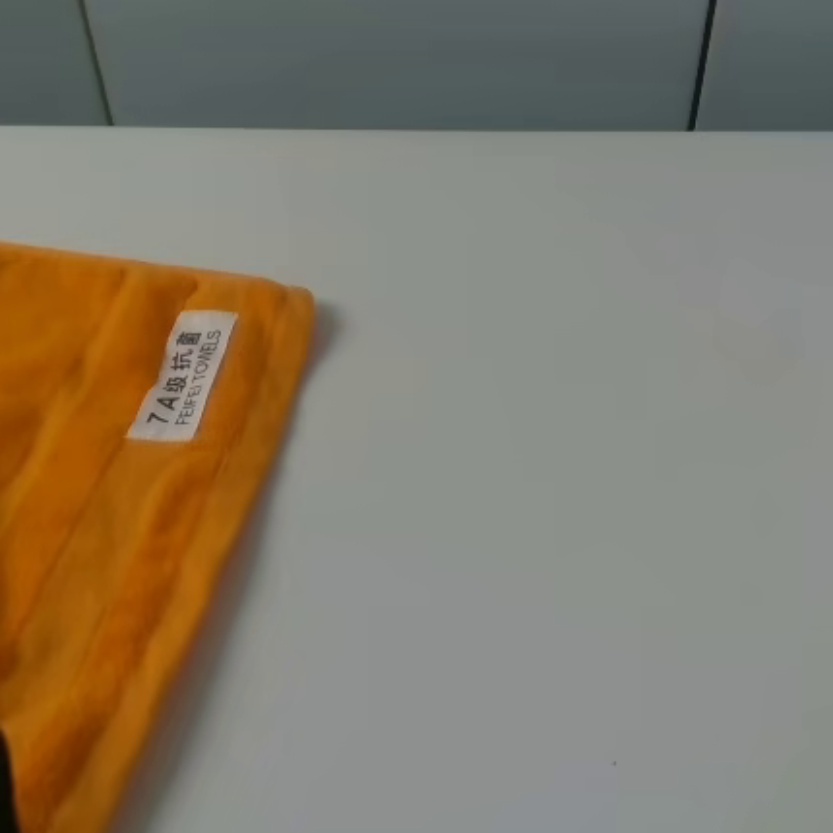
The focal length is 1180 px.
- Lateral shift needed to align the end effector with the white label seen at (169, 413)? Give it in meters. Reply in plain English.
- It's 0.101 m left.
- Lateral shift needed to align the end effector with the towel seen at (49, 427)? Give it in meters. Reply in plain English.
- It's 0.149 m left.
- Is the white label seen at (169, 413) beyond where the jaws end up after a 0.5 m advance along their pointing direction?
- no
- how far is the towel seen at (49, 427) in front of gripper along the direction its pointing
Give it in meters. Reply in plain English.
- 0.357 m from the fingertips.
